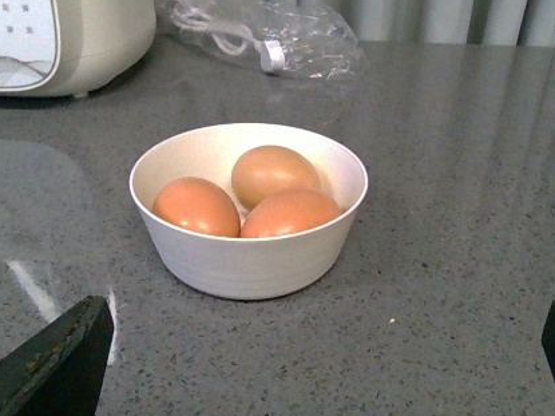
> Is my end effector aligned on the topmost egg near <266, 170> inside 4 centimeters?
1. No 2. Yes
1
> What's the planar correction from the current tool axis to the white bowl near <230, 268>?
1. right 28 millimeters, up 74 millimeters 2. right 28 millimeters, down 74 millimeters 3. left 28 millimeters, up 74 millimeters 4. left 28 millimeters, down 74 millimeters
4
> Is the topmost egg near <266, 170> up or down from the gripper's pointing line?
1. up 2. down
2
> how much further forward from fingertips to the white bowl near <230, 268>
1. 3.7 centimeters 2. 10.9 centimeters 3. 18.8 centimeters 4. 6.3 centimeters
2
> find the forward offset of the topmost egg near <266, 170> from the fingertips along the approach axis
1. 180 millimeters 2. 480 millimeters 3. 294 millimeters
1
